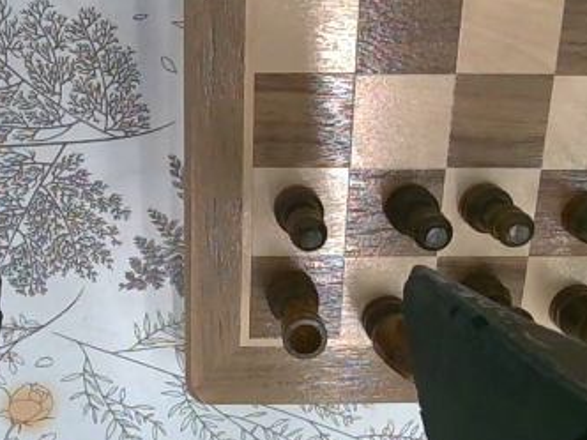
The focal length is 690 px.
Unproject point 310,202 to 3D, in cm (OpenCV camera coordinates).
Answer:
(0.5, -0.6, 21.4)

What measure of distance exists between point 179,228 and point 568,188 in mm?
130

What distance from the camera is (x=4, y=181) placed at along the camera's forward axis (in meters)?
0.234

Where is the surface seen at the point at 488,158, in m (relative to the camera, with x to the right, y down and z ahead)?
(0.061, -0.020, 0.226)

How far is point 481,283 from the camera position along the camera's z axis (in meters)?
0.236

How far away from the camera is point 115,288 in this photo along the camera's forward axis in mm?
252

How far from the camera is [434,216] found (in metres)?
0.205

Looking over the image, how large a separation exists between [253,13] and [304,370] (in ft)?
0.398

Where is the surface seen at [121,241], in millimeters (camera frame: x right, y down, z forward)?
(-63, 8, 246)

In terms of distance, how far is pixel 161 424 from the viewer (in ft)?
0.893

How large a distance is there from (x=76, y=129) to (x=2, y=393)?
110 mm

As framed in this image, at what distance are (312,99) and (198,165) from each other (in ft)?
0.133

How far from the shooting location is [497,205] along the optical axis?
8.54 inches

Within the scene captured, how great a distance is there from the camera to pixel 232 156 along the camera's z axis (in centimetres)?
21.5

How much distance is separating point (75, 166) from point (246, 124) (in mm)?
67

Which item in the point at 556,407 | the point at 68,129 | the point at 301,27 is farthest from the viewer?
the point at 68,129

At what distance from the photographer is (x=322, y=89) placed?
0.696ft

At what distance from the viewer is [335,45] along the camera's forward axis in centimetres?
20.8

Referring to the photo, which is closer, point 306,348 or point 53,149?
point 306,348

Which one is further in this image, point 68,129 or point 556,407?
point 68,129

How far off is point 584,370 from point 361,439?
20.3 centimetres

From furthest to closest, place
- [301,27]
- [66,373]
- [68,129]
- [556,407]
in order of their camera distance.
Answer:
[66,373] → [68,129] → [301,27] → [556,407]

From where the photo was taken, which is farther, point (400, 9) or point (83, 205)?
point (83, 205)
